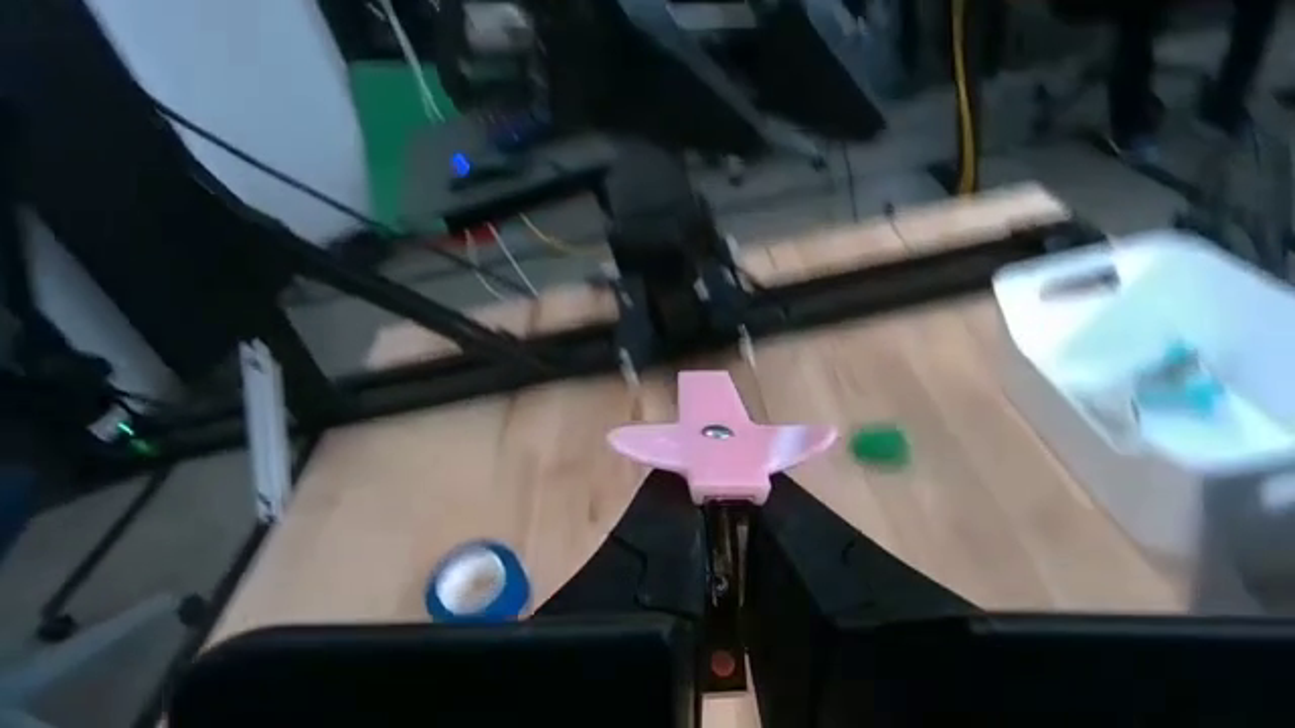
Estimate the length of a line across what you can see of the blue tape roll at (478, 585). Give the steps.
Real span ~ 6.3 cm
Edge pixels: (429, 581), (527, 581)
Apparent span = 527 - 429 = 98 px
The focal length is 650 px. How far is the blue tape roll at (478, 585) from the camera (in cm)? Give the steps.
Depth = focal length * real span / apparent span = 650 * 6.3 / 98 = 41.8 cm
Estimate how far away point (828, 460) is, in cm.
46.7
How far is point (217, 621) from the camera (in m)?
0.468
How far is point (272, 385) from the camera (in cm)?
58.3
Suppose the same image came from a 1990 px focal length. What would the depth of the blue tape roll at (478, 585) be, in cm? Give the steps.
Depth = focal length * real span / apparent span = 1990 * 6.3 / 98 = 127.9 cm
